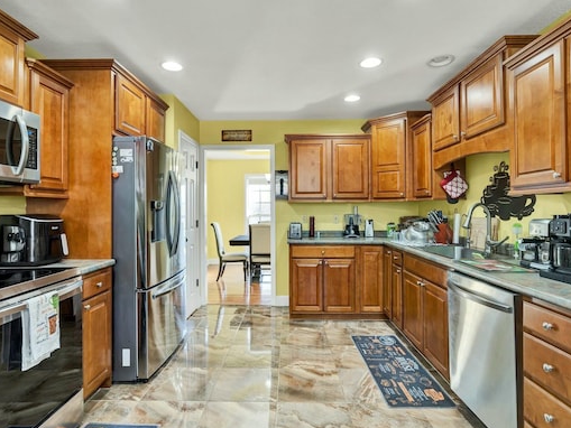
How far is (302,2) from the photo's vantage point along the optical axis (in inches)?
80.1

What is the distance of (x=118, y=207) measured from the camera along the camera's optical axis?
8.22ft

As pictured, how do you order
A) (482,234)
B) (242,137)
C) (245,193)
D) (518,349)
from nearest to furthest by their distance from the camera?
1. (518,349)
2. (482,234)
3. (242,137)
4. (245,193)

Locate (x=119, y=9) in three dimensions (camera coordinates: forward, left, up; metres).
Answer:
(2.07, 1.01, 1.24)

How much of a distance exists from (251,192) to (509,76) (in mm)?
6513

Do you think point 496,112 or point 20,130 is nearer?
point 20,130

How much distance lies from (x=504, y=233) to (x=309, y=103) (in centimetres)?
237

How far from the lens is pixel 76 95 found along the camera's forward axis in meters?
2.54

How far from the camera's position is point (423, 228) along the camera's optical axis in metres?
3.67

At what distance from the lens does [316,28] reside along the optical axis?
2.32m

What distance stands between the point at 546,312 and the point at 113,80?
3015mm

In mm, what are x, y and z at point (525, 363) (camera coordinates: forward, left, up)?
(1639, -1125, -701)

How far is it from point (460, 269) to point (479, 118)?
3.73 feet

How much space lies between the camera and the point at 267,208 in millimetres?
8353

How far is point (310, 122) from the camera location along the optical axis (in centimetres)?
467

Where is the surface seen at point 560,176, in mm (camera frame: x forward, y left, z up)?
(1803, -1419, 196)

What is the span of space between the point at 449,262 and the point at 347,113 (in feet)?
8.50

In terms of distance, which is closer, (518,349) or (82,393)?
(518,349)

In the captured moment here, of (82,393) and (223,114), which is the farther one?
(223,114)

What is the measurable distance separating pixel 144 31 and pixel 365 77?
6.28 feet

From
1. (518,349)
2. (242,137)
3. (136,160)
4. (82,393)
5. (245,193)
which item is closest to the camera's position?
(518,349)

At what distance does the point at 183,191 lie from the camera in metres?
3.35

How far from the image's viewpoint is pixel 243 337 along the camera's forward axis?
3.48 m
